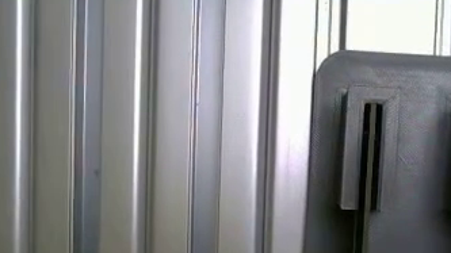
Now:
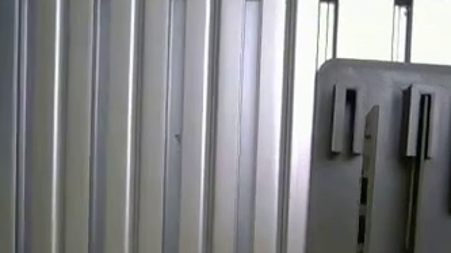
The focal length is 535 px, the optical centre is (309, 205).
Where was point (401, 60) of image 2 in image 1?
[448, 51]
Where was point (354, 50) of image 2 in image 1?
[372, 35]
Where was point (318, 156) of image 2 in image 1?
[318, 207]
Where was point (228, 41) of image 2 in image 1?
[173, 23]
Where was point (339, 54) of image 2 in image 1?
[350, 44]
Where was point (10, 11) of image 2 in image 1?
out of view
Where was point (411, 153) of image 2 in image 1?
out of view
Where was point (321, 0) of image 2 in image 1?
out of view
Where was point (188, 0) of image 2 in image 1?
out of view
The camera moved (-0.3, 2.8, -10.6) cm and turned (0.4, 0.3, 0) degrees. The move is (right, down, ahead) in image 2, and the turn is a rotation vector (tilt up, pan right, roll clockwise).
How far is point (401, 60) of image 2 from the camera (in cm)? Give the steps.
Match in image 1: (448, 51)
Lens distortion: small
Without the rotation = (448, 51) rotated by (-0.4, -0.3, 0) degrees = (445, 55)
Shift in x = 445 − 401 = 44 px
Pixels from centre = 445 − 309 = 136 px
Depth = (focal length × move right − pixels from centre × move ahead) ÷ shift = (535 × (-0.3) − 136 × (-10.6)) ÷ 44 = (-160.5 − (-1441.6)) ÷ 44 = 1281.1 ÷ 44 = 29.1 cm
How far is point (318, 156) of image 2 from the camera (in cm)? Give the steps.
Match in image 1: (318, 207)
Lens distortion: small
Without the rotation = (318, 207) rotated by (-0.4, -0.3, 0) degrees = (315, 211)
Shift in y = 211 − 156 = 55 px
Pixels from centre = 211 − 205 = 6 px
Depth = (focal length × move down − pixels from centre × move ahead) ÷ shift = (535 × 2.8 − 6 × (-10.6)) ÷ 55 = (1498 − (-63.6)) ÷ 55 = 1561.6 ÷ 55 = 28.4 cm
